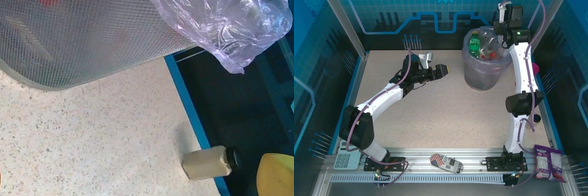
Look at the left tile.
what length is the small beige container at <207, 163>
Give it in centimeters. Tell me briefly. It's about 11.0 centimetres long.
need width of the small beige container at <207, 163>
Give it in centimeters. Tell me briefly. Something like 5.4 centimetres.
